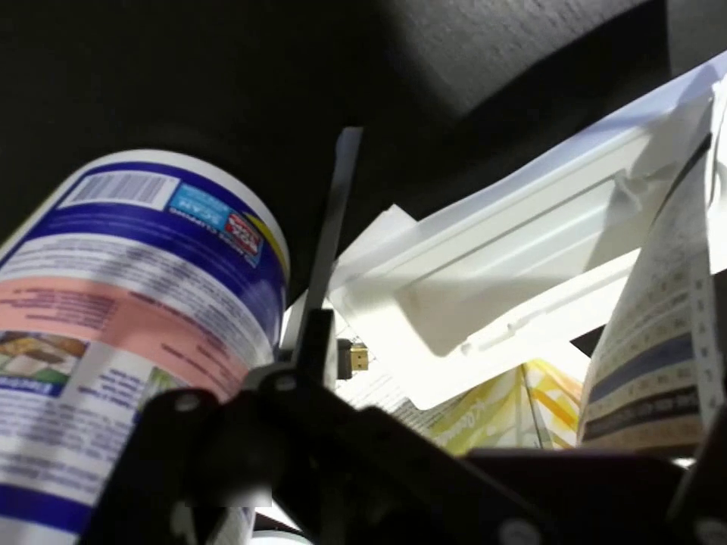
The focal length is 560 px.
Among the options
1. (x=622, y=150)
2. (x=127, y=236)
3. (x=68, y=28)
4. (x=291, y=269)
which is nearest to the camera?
(x=127, y=236)

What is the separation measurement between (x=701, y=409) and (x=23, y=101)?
9.98 inches

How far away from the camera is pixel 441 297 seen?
0.272 metres

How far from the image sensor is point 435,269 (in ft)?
0.866

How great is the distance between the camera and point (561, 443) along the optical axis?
0.245 metres

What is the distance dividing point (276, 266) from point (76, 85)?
0.104 m

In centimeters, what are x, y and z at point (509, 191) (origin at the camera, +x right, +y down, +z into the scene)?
(6.5, -3.6, 24.5)

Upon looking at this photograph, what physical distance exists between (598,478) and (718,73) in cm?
19.8

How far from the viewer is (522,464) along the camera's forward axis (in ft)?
0.305

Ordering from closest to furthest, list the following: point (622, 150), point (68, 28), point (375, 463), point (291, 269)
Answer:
point (375, 463)
point (68, 28)
point (622, 150)
point (291, 269)

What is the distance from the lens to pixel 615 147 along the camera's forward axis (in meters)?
0.233

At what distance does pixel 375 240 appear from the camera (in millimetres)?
261

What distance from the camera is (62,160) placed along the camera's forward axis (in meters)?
0.238

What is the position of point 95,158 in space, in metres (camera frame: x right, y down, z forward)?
(-0.112, -0.048, 0.238)

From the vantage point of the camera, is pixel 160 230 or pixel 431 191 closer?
pixel 160 230

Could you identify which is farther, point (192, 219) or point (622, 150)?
point (622, 150)

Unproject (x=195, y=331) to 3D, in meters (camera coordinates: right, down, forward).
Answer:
(-0.051, 0.018, 0.171)

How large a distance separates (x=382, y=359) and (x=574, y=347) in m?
0.107

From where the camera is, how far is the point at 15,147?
0.235 m

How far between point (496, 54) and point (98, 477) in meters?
0.197

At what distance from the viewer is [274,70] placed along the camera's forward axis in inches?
8.63

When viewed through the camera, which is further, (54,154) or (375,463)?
(54,154)
